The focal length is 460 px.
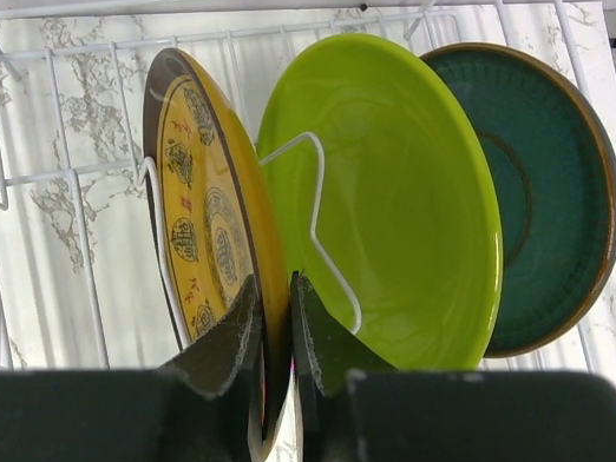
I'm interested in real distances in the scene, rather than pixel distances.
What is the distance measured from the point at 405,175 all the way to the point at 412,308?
1.84 inches

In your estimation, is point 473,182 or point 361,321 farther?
point 361,321

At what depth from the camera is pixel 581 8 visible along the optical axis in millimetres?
333

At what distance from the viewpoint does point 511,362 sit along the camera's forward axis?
0.963ft

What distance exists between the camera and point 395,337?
17.1 cm

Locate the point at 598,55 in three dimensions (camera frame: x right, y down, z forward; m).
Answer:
(0.207, -0.125, 0.333)

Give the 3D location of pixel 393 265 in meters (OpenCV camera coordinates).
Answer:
(0.031, 0.013, 0.170)

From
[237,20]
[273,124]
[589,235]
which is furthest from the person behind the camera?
[237,20]

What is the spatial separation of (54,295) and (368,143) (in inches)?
6.94

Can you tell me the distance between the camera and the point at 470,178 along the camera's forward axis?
13.2 cm

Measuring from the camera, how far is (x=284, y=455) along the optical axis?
0.830ft

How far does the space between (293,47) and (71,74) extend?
0.416 ft

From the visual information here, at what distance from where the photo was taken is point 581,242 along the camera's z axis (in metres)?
0.170

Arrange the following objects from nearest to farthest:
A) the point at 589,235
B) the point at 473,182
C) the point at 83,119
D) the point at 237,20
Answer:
the point at 473,182
the point at 589,235
the point at 83,119
the point at 237,20

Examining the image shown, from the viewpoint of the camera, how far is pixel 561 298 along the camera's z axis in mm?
177

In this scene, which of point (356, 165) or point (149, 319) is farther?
point (149, 319)

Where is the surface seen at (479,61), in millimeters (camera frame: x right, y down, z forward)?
(71, -70, 192)

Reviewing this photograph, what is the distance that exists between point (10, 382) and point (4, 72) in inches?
10.28

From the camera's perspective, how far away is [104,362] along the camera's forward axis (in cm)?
23.3

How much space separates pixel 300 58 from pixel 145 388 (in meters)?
0.179

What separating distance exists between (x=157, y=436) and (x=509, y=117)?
0.625 feet

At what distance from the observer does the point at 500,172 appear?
0.197 m
